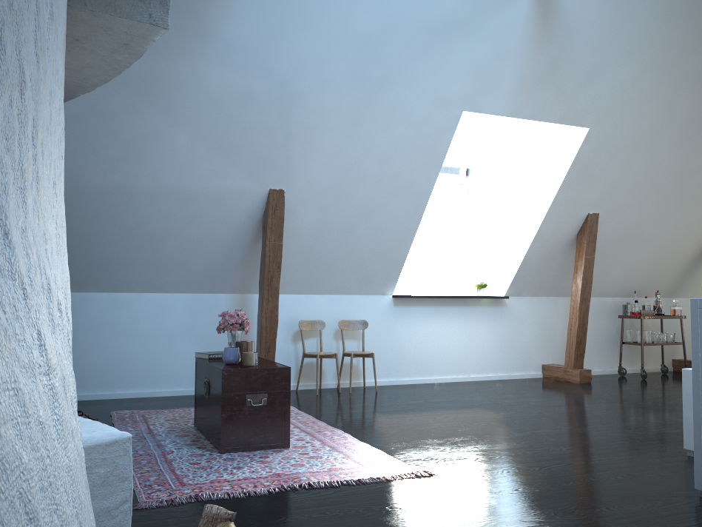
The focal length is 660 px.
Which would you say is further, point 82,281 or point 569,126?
point 569,126

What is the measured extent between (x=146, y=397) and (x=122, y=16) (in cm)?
539

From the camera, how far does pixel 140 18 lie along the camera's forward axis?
1102mm

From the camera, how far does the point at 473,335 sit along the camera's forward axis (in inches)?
291

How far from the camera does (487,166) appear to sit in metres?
7.81

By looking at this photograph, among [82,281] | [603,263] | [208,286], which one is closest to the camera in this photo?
[82,281]

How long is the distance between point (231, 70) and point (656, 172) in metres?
4.70

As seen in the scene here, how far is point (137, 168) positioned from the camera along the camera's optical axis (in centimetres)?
526

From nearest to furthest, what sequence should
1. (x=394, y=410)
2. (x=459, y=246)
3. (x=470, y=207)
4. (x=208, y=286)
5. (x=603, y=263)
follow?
(x=394, y=410) → (x=208, y=286) → (x=603, y=263) → (x=470, y=207) → (x=459, y=246)

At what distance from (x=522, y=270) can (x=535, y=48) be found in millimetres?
2637

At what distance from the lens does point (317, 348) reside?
6.68m

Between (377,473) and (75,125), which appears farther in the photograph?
(75,125)

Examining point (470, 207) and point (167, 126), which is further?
point (470, 207)

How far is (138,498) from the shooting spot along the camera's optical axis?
9.72ft

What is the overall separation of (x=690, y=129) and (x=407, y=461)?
5122 mm

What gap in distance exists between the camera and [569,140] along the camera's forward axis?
6.65m

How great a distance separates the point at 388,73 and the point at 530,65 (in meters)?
1.33

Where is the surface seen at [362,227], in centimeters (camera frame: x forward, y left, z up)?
(633, -11, 35)

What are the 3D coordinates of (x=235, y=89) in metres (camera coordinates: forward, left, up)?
(5.09, 0.90, 1.35)

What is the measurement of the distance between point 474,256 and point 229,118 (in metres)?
19.5

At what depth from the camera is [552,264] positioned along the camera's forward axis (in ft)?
24.6

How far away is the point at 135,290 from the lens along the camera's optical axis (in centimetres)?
600

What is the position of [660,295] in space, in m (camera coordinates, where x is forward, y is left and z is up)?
(7.85, -3.70, -0.38)
